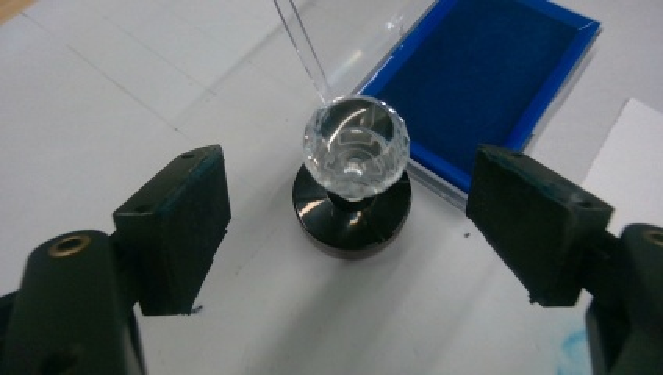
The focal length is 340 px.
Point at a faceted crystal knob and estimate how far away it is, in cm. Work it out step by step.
Location: (355, 135)
Edge pixels: (319, 183), (392, 110)
Size in the image = √((392 − 319)² + (183 − 110)²) = 103 px
True size ≈ 3.4 cm
Depth = focal length × true size ÷ size in the image = 340 × 3.4 ÷ 103 = 11.2 cm
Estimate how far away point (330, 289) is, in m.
0.15
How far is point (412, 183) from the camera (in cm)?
17.3
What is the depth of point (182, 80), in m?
0.20
